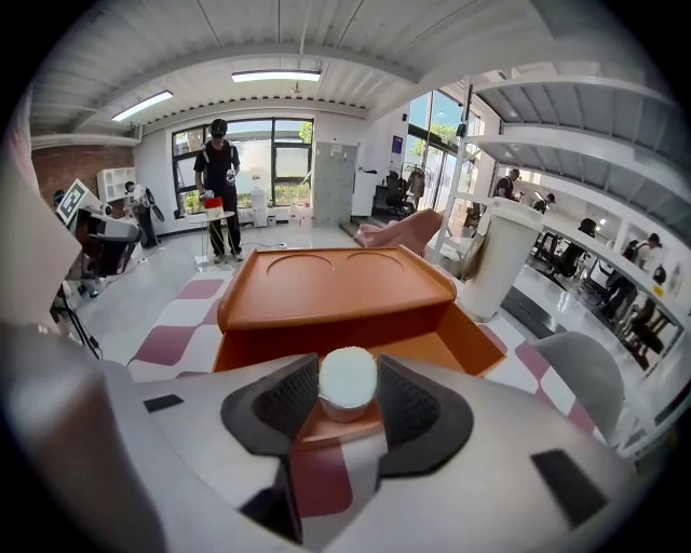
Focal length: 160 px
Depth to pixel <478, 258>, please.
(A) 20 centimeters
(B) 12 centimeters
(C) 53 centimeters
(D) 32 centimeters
A
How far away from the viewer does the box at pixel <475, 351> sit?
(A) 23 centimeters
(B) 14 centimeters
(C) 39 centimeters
B
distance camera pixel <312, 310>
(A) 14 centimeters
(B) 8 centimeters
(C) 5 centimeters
A
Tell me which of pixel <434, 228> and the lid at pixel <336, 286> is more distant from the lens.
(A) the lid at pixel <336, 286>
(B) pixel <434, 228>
B
